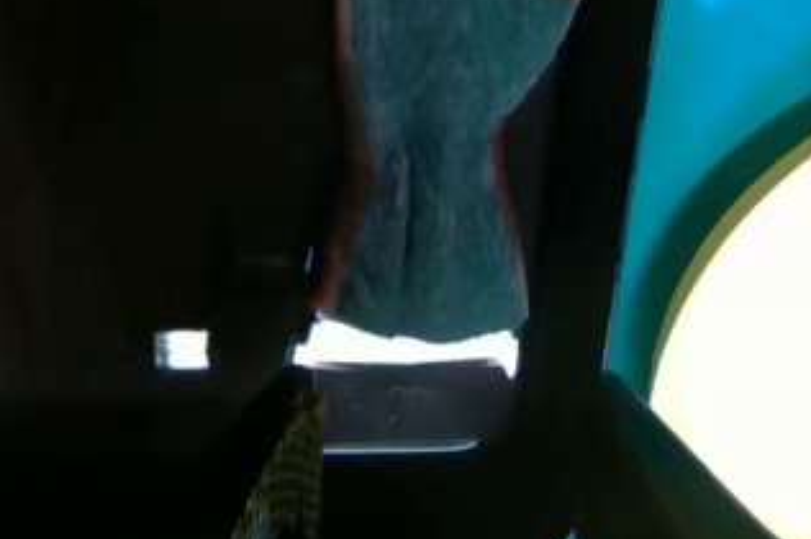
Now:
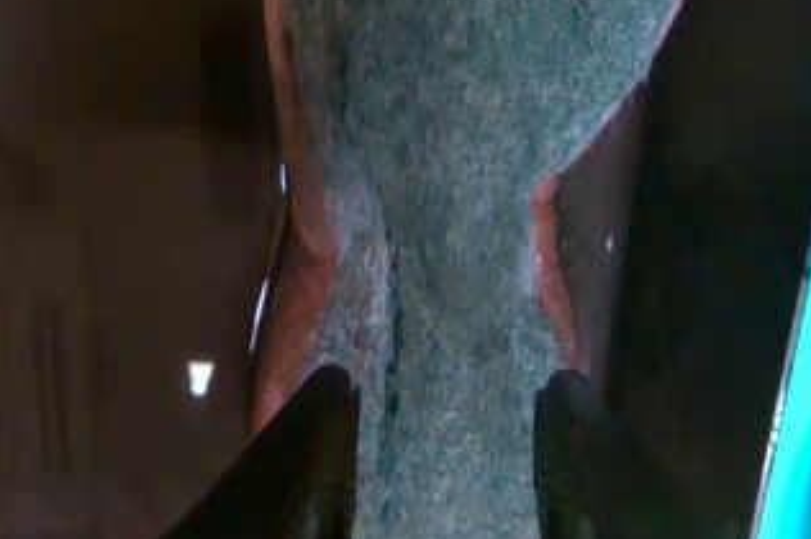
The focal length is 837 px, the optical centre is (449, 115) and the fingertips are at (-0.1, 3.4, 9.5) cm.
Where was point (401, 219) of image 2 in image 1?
[415, 141]
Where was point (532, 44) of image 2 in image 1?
[490, 44]
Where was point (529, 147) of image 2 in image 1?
[489, 100]
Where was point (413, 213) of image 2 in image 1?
[422, 137]
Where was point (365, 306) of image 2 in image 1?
[393, 193]
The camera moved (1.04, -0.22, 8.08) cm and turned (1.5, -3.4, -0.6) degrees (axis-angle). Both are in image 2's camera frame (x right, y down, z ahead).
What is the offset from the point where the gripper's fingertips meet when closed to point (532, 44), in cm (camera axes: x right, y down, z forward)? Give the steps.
Match in image 1: (490, 44)
Lens distortion: small, but there's too little parallax to triangulate reliably
Depth by eye ≈ 9.6 cm
Right of the camera = (x - centre x) · depth / focal length = (532 - 449) · 9.6 / 837 = 1.0 cm
Down from the camera = (y - centre y) · depth / focal length = (44 - 115) · 9.6 / 837 = -0.8 cm
Offset = (right, down, depth) - fingertips = (1.0, -0.8, 9.6) - (-0.1, 3.4, 9.5) = (1.1, -4.2, 0.1) cm
Between the fingers? no
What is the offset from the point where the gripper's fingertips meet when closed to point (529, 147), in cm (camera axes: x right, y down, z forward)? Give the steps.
Match in image 1: (489, 100)
Lens distortion: small
Corrected for the turn = (489, 100) rotated by (-1.5, 3.4, 0.6) degrees = (539, 123)
Disparity in y = 123 - 147 = -24 px
Pixels from centre = 123 - 115 = 8 px
Depth = (focal length · move down - pixels from centre · move ahead) / disparity = (837 · (-0.22) - 8 · 8.08) / (-24) = (-184.14 - 64.64) / (-24) = -248.78 / (-24) = 10.4 cm
Right of the camera = (x - centre x) · depth / focal length = (529 - 449) · 10.4 / 837 = 1.0 cm
Down from the camera = (y - centre y) · depth / focal length = (147 - 115) · 10.4 / 837 = 0.4 cm
Offset = (right, down, depth) - fingertips = (1.0, 0.4, 10.4) - (-0.1, 3.4, 9.5) = (1.1, -3.0, 0.9) cm
Between the fingers? no
